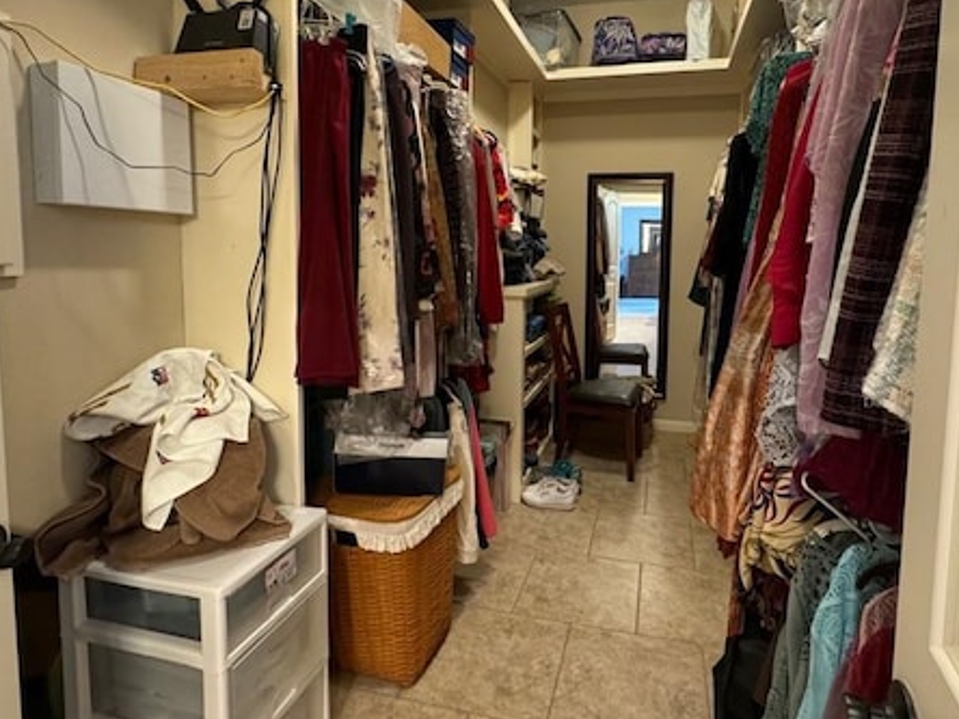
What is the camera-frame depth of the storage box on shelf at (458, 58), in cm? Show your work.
Edge pixels: (440, 17), (469, 88)
Actual size across the view ~ 29.8 cm
Size in the image = sqrt((469 - 440)**2 + (88 - 17)**2) = 77 px
Focal length ~ 580 px
Distance = focal length * actual size / size in the image = 580 * 29.8 / 77 = 224.5 cm
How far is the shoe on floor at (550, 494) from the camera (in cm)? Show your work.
Edge pixels: (522, 491), (578, 497)
Actual size across the view ~ 27.4 cm
Size in the image = sqrt((578 - 522)**2 + (497 - 491)**2) = 56 px
Distance = focal length * actual size / size in the image = 580 * 27.4 / 56 = 283.8 cm
